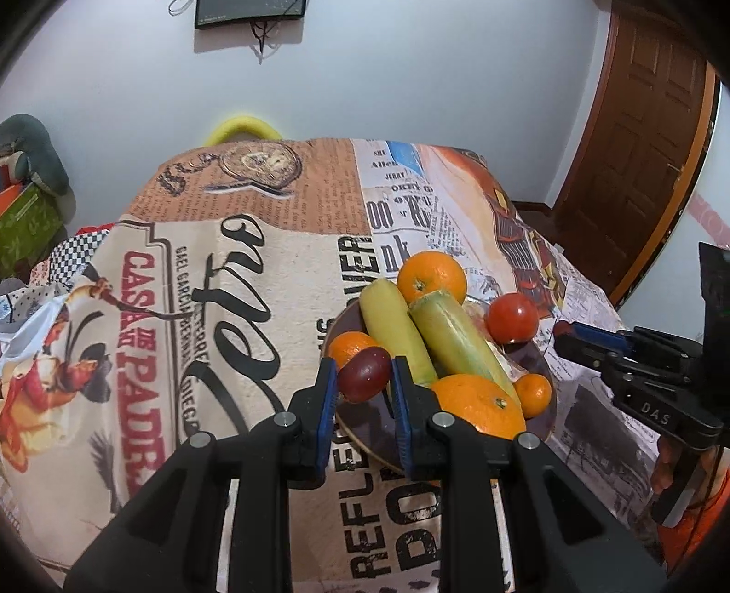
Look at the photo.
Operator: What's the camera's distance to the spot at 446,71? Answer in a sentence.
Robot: From the viewpoint of this photo, the spot at 446,71 is 950 millimeters away.
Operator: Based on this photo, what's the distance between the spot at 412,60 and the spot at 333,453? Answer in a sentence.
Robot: In the real scene, the spot at 412,60 and the spot at 333,453 are separated by 1341 millimeters, point to point.
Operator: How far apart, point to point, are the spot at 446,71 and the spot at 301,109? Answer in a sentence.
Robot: The spot at 301,109 lies at a distance from the spot at 446,71 of about 684 millimeters.
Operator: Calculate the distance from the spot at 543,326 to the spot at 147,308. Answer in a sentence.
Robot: From the spot at 543,326 to the spot at 147,308 it is 401 millimeters.
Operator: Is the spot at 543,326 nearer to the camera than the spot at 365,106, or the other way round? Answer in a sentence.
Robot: Comparing how far the spot at 365,106 and the spot at 543,326 are from the camera, the nearer is the spot at 543,326.
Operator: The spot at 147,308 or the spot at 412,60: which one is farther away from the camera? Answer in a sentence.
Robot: Of the spot at 147,308 and the spot at 412,60, the one farther from the camera is the spot at 412,60.
